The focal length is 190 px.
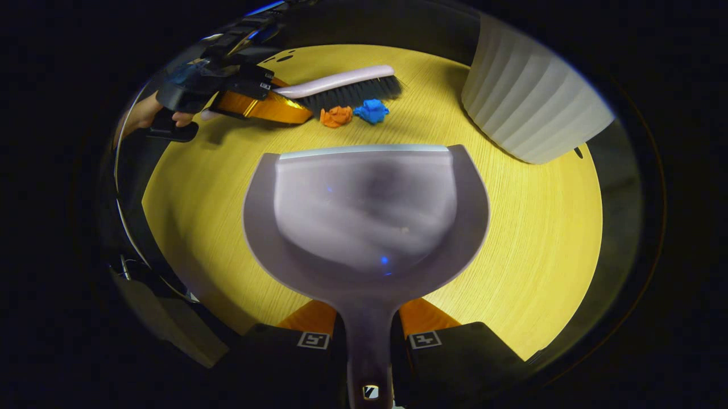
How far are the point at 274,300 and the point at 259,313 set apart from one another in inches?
1.55

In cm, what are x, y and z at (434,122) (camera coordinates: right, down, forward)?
(9.5, -13.5, 21.3)

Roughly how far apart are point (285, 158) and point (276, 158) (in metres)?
0.01

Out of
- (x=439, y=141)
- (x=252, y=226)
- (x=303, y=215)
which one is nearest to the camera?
(x=252, y=226)

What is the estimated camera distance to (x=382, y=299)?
0.357 ft

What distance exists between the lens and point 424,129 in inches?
8.30

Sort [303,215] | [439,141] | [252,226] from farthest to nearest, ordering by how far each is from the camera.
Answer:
[439,141] > [303,215] > [252,226]

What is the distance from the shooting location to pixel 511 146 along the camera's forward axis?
6.63 inches

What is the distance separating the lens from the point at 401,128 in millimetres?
213

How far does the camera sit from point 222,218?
0.647ft

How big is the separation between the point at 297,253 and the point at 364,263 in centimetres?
6.1

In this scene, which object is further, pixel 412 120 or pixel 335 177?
pixel 412 120

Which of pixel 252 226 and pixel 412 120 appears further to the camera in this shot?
pixel 412 120

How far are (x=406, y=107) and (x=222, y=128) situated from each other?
1.177 ft

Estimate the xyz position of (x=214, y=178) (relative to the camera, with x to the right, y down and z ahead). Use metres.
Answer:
(-0.244, -0.056, 0.217)

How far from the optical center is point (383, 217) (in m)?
0.16

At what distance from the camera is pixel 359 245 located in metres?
0.15

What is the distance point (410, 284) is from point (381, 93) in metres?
0.26

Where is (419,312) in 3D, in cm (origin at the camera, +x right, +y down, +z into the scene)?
(3.3, 7.1, 9.1)

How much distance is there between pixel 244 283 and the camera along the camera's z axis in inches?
6.85

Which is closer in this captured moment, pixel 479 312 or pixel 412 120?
pixel 479 312

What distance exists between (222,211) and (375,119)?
252 millimetres

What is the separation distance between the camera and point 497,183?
183 mm
